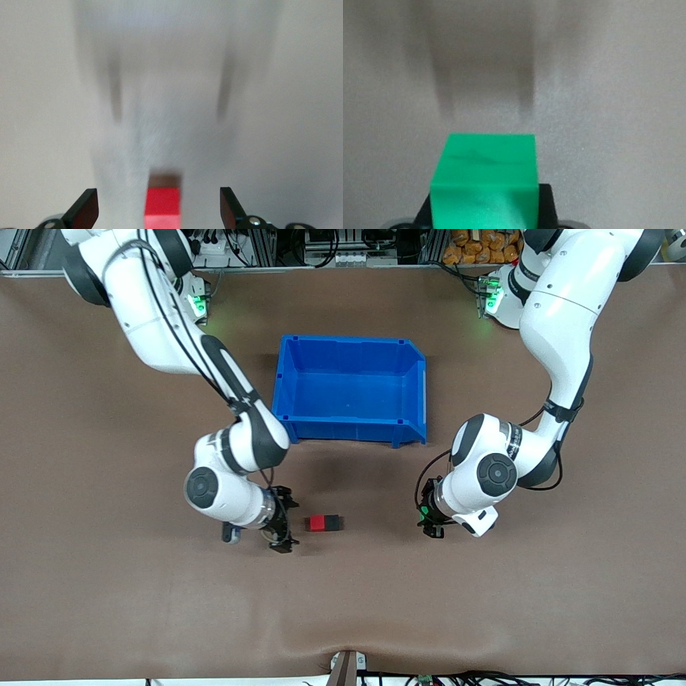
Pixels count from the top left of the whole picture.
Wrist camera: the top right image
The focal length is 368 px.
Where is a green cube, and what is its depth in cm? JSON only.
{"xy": [487, 205], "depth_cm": 11.4}
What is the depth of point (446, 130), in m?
0.207
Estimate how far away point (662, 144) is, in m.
0.206
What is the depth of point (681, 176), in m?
0.213
